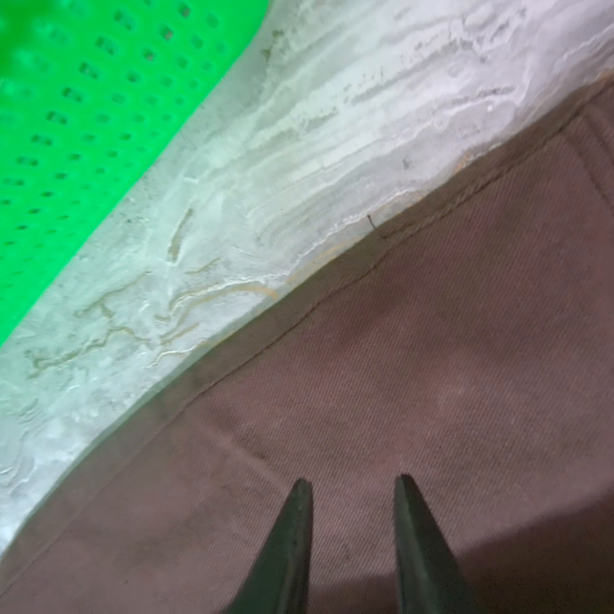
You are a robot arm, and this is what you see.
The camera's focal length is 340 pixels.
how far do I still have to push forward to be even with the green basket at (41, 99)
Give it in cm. Around 3.1 centimeters to go.
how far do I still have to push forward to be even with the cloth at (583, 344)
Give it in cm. Around 2.6 centimeters to go.
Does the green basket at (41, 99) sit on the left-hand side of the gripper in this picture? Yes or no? Yes
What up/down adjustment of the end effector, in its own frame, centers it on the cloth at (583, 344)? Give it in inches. It's 1.2 inches up.
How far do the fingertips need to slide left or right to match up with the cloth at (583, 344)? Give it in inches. I'd say 2.9 inches to the right.
